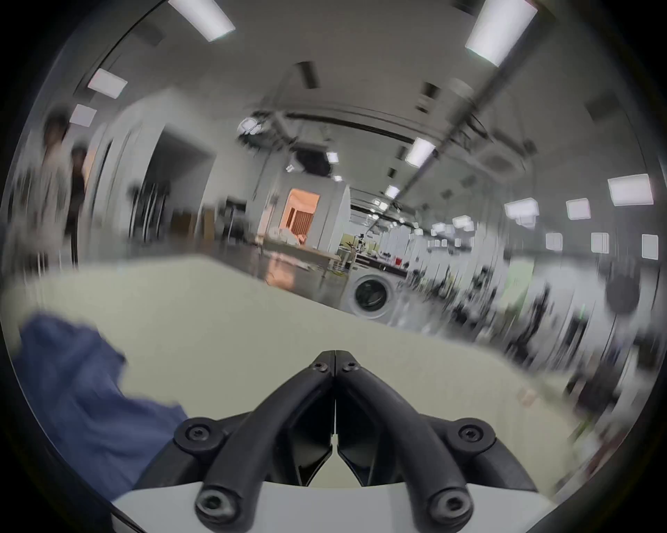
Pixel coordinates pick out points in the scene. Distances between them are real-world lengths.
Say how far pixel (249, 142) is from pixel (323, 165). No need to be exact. Around 9 feet.
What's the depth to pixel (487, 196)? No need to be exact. About 18 feet.
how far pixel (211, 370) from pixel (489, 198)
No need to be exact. Straight line: 27 feet.
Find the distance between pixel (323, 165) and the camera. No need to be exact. Pixel (323, 165) sits about 19 feet away.
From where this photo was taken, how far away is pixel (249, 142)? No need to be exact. Depth: 17 feet.
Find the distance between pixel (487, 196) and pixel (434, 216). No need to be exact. Close to 8 feet.
